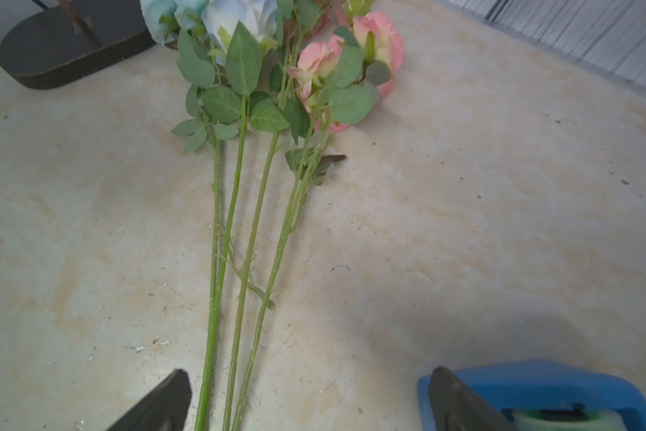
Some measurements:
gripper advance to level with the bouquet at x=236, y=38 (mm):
213
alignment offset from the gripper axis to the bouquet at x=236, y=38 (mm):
left by 72 and up by 131
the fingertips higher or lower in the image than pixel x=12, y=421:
higher
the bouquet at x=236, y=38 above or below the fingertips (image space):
above
